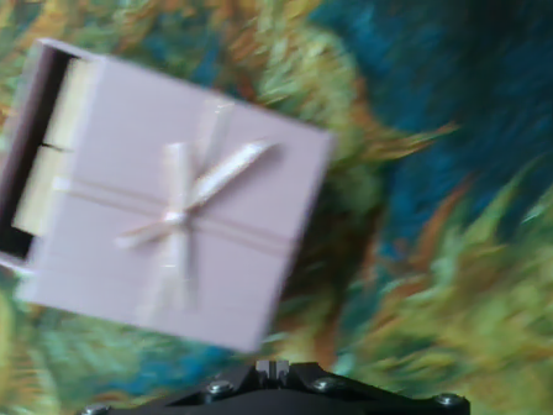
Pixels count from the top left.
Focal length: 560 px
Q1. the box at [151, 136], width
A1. 20.2 cm

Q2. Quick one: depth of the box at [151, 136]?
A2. 33.1 cm

